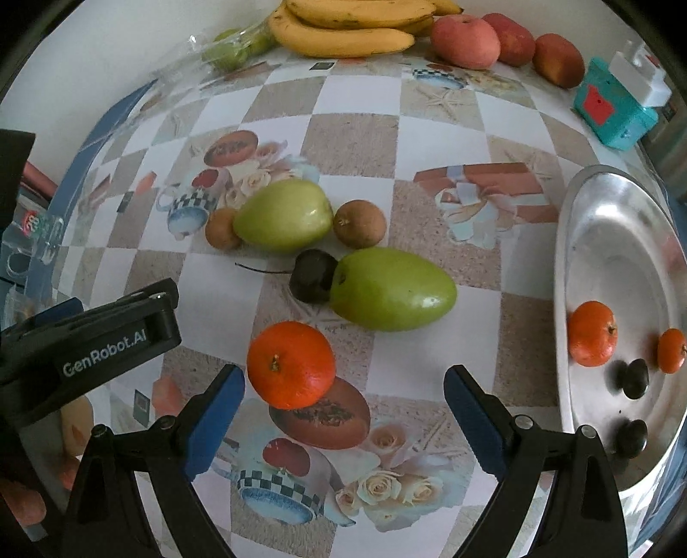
> Pixel (x=496, y=255) — depth?
A: 62.5 cm
B: 12.9 cm
C: 137.4 cm
D: 28.4 cm
B: 12.9 cm
> Pixel (x=437, y=286) — depth?
A: 10.5 cm
B: 20.5 cm
A: 10.5 cm
> Pixel (x=287, y=308) — depth?
A: 14.0 cm
B: 23.2 cm
C: 64.0 cm
D: 38.6 cm
A: 14.0 cm
> Pixel (x=167, y=180) — depth?
A: 8.9 cm
B: 18.3 cm
C: 2.1 cm
D: 4.3 cm
B: 18.3 cm
> Pixel (x=171, y=145) — depth?
A: 19.5 cm
B: 10.4 cm
C: 36.5 cm
D: 68.3 cm
A: 19.5 cm
> Pixel (x=335, y=181) — depth?
A: 15.3 cm
B: 7.8 cm
C: 30.1 cm
A: 15.3 cm
